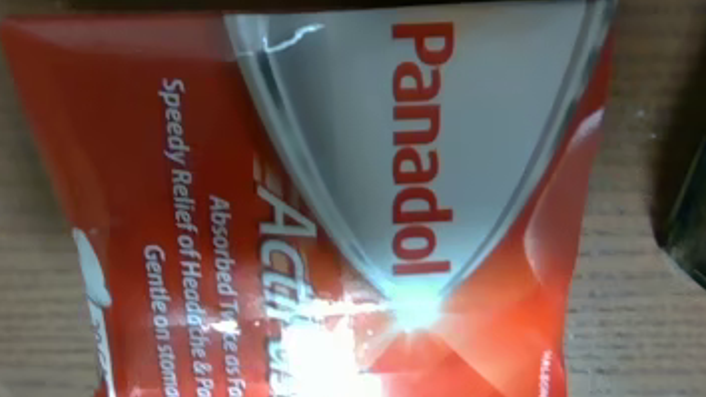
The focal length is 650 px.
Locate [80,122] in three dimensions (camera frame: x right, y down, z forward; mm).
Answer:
(-38, -11, 90)

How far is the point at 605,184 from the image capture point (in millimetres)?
130

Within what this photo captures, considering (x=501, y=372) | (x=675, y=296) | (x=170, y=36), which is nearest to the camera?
(x=170, y=36)

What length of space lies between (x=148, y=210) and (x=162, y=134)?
0.037 ft

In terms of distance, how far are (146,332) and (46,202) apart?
0.047m

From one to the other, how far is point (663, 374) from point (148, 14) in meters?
0.130

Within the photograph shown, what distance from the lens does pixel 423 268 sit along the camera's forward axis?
99 millimetres

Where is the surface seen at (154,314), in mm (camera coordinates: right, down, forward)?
(-30, 17, 97)

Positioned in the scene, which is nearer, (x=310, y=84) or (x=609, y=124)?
(x=310, y=84)

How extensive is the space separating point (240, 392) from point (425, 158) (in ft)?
0.158

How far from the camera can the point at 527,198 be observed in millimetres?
97

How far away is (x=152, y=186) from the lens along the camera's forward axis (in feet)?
0.300

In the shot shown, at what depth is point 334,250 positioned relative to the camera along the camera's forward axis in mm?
97

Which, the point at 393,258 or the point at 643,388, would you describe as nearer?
the point at 393,258

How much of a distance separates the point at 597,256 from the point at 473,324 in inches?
1.75

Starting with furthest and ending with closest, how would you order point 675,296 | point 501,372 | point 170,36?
point 675,296, point 501,372, point 170,36

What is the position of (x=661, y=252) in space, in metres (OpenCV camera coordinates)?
(0.064, 0.011, 0.135)

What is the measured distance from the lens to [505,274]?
10.1 centimetres

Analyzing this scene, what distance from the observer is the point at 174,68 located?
0.088m

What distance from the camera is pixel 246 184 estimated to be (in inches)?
3.63

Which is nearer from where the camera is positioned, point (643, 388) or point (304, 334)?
point (304, 334)

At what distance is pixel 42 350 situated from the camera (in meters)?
0.138
